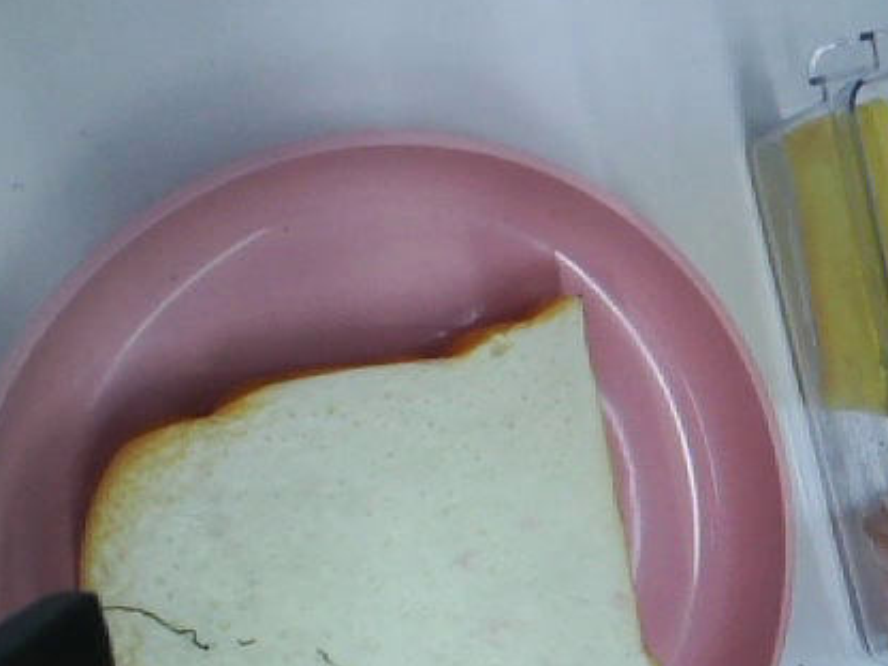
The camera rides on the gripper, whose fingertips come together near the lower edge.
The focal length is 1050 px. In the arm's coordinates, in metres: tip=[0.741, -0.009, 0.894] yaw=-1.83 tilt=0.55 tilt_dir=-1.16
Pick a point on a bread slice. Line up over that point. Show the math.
Bread slice: pixel (359, 579)
Going straight down, the gripper lands at: (271, 501)
Offset right in the image: about 0.021 m
Offset up in the image: about -0.019 m
Image right, in the arm's axes = (cos(yaw), sin(yaw)) = (cos(-1.83), sin(-1.83)) = (-0.256, -0.967)
Image up, in the arm's axes = (-sin(yaw), cos(yaw)) = (0.967, -0.256)
Move = offset right * image right + offset up * image up = 0.021 * (-0.256, -0.967) + (-0.019) * (0.967, -0.256) = (-0.024, -0.015) m
New position = tip + move = (0.741, -0.009) + (-0.024, -0.015) = (0.717, -0.024) m
Length of the move = sqrt((-0.024)^2 + (-0.015)^2) = 0.028 m
Lined up already (within 0.02 m)? 0.028 >= 0.02, so no
